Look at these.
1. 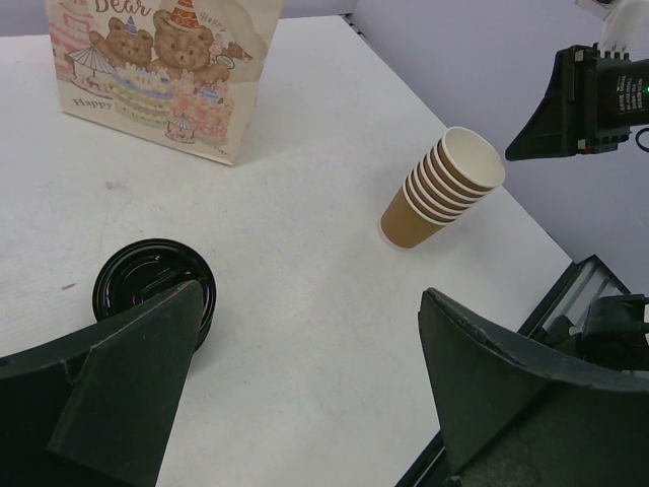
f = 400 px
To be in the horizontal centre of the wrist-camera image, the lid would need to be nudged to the right.
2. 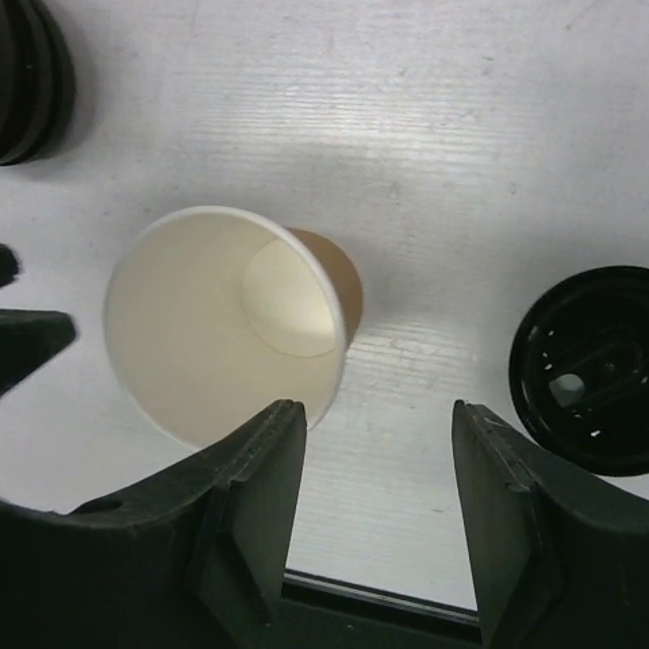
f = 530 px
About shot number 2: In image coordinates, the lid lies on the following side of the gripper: right.
